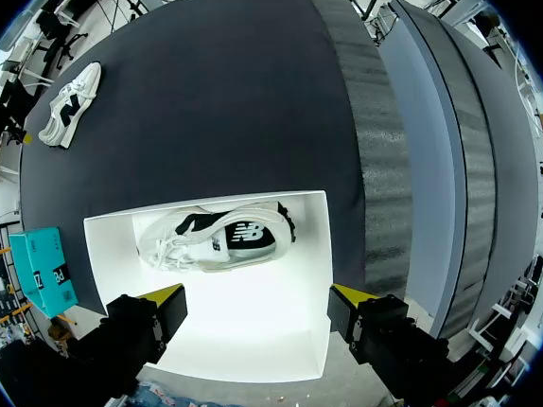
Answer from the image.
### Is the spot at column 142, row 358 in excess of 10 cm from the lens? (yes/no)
no

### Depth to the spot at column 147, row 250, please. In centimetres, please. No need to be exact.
30 cm

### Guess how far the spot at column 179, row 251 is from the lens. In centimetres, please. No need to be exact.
29 cm

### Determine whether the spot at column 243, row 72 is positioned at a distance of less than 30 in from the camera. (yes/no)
yes

